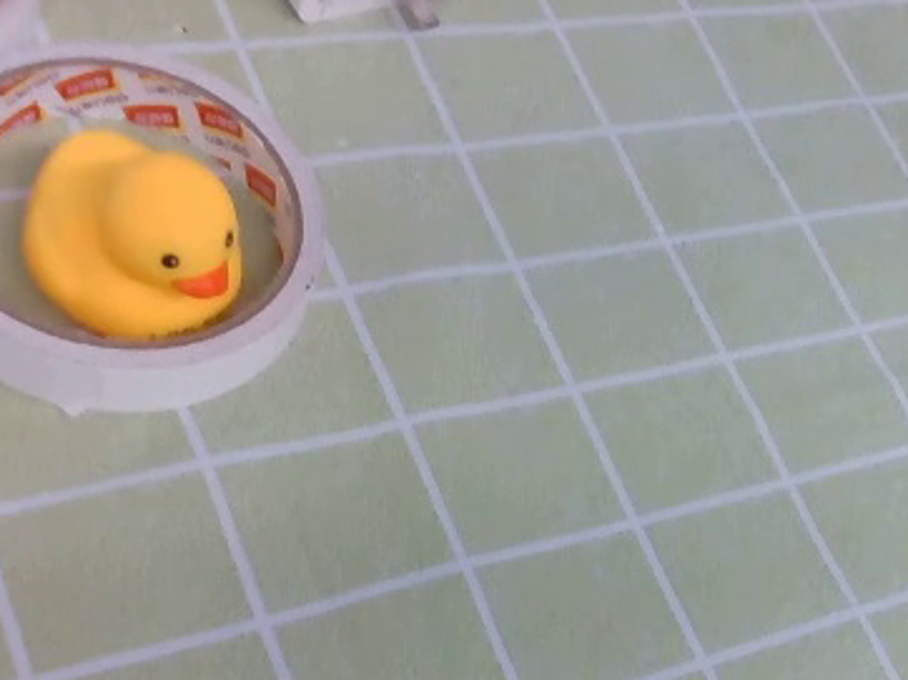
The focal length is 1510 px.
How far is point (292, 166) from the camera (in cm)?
36.7
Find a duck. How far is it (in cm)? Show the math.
Pixel: (134, 244)
Edges: (23, 234), (237, 234)
Size in pixels = 237 - 23 = 214 px
True size ~ 4.8 cm
Depth = focal length * true size / size in pixels = 1510 * 4.8 / 214 = 33.9 cm
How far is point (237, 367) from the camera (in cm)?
34.2
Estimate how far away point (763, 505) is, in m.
0.39
